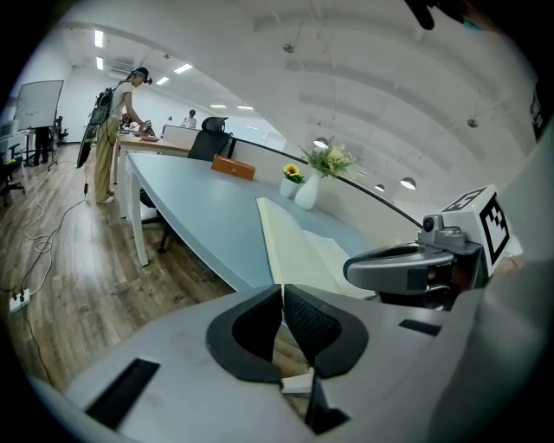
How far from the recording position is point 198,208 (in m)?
0.26

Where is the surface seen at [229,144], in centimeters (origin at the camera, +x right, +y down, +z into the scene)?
(-45.2, -69.3, 105.1)

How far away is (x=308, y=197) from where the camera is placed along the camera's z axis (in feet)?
2.03

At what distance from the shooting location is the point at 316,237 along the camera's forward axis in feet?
1.16

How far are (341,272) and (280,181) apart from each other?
31.77 inches

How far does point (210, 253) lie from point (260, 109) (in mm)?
4256

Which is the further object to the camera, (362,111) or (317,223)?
(362,111)

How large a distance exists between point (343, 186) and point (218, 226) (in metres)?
0.80

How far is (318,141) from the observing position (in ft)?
12.40

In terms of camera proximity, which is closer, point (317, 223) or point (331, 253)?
point (331, 253)

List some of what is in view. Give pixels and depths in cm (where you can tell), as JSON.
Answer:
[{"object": "orange box", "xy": [235, 167], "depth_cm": 68.4}, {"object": "person", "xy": [113, 128]}]

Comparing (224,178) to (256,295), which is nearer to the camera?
(256,295)

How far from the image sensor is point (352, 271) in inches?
4.43

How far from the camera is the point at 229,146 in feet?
3.46

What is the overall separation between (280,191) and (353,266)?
0.67m

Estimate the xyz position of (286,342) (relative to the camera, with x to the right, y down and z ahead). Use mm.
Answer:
(45, 757, 643)

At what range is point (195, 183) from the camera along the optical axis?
370 millimetres

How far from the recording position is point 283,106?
130.87 inches
